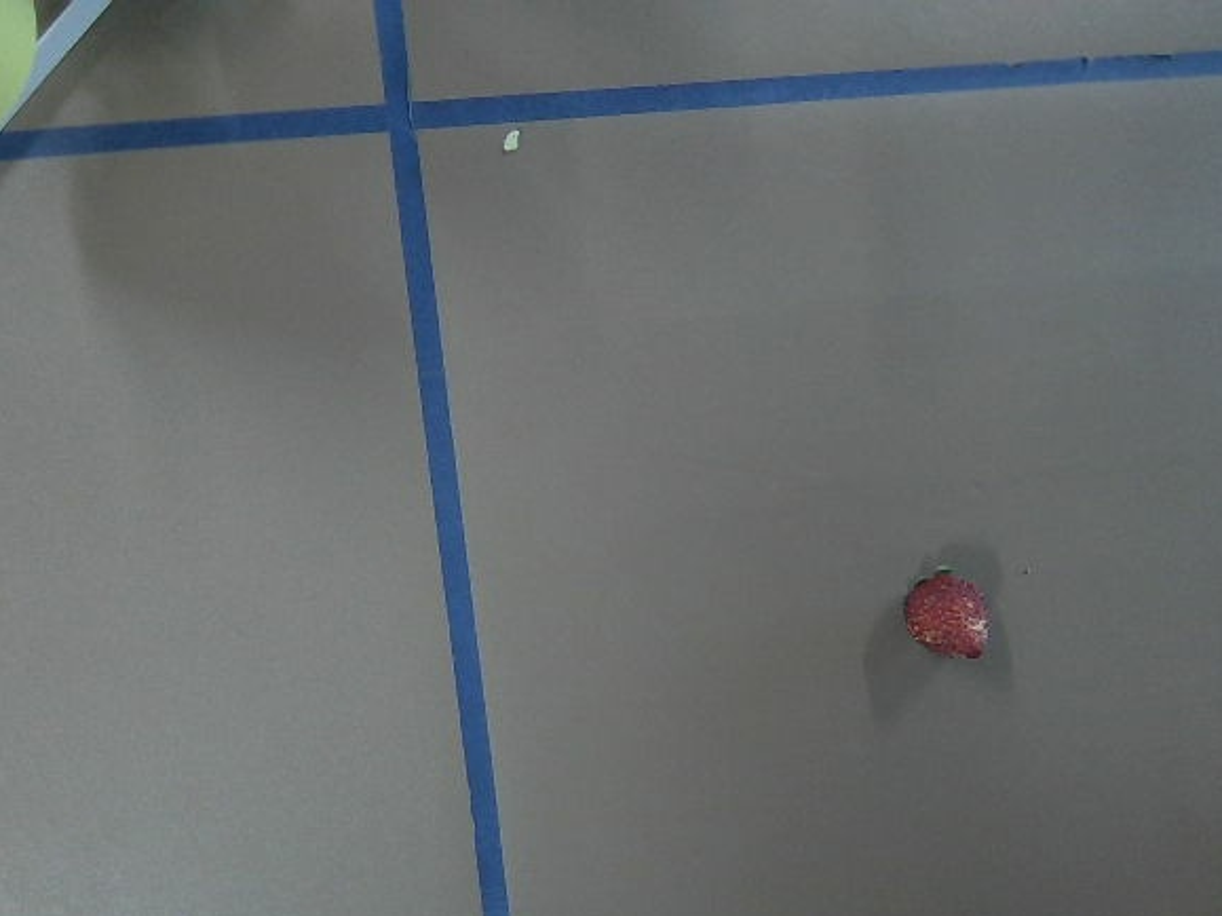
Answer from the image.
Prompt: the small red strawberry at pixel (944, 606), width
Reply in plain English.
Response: About 2.8 centimeters across.

